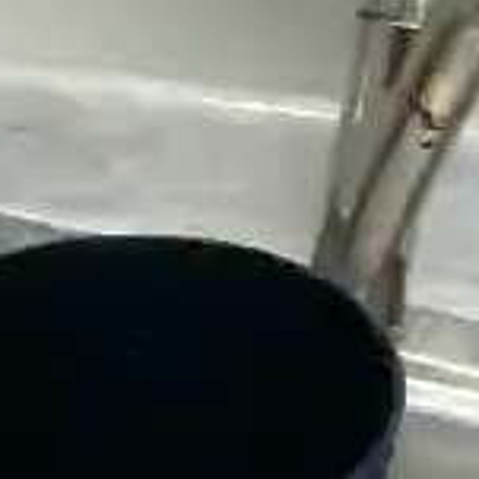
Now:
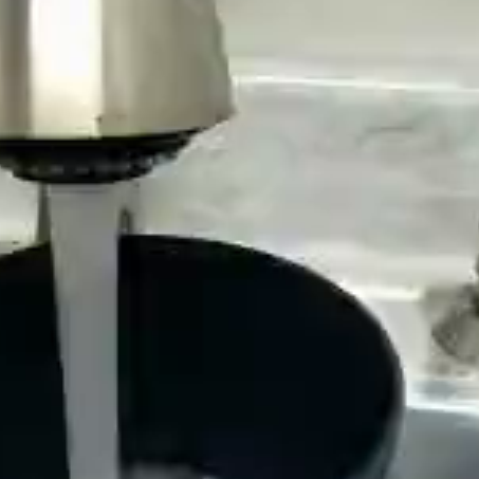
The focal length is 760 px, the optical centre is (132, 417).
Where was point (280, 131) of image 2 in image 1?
out of view
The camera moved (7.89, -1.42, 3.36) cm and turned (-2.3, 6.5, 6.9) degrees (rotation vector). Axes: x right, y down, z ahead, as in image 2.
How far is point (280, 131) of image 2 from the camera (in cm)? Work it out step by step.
Same point in image 1: out of view, so can't triangulate
Depth by eye ≈ 39.5 cm
